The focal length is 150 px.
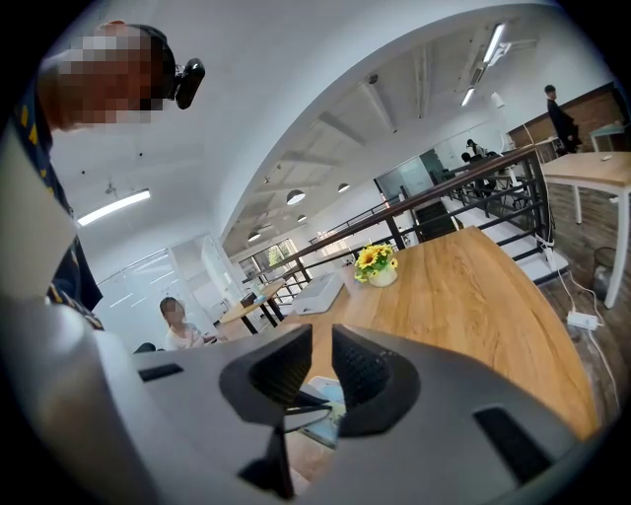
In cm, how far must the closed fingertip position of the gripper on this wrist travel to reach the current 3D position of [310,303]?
59.7

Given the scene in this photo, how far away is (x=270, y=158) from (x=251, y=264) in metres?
4.93

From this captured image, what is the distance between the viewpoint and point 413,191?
4.88 meters

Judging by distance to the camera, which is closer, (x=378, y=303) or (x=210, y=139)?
(x=378, y=303)

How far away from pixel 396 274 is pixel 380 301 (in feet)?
0.53

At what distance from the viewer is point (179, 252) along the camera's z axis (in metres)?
2.57

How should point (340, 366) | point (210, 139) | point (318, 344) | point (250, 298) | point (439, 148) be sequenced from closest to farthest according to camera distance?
point (340, 366) < point (318, 344) < point (250, 298) < point (210, 139) < point (439, 148)

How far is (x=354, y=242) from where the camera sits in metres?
5.74

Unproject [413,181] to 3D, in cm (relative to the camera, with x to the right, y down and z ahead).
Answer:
(356.7, -254.4, 476.5)

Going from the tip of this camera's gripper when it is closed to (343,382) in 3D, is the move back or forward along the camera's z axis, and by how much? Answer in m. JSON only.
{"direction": "back", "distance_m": 0.025}

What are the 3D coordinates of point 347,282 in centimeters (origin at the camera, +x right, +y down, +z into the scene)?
(16.4, 18.8, 82.4)

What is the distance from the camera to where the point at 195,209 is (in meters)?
2.73

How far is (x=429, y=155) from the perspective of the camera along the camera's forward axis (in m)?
4.11

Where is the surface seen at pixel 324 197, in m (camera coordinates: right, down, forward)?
(0.263, -2.229, 6.190)

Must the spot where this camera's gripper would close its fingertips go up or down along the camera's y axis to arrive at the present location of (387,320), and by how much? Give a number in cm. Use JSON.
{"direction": "down", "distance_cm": 16.1}

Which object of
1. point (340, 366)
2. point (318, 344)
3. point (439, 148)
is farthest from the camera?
point (439, 148)

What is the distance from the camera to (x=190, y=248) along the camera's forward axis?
2774 millimetres

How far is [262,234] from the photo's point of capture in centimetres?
549.9

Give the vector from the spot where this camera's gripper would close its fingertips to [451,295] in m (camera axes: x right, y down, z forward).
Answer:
(0.384, 0.078, 0.225)

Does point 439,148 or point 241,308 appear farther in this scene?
point 439,148

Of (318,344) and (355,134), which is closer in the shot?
(318,344)

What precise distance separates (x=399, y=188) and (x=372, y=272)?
19.491 feet

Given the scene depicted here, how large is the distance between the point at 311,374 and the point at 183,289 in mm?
3245

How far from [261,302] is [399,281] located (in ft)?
4.46

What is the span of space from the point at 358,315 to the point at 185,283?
332.2cm

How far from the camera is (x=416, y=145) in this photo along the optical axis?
4012 mm

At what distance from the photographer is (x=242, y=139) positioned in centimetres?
161.7
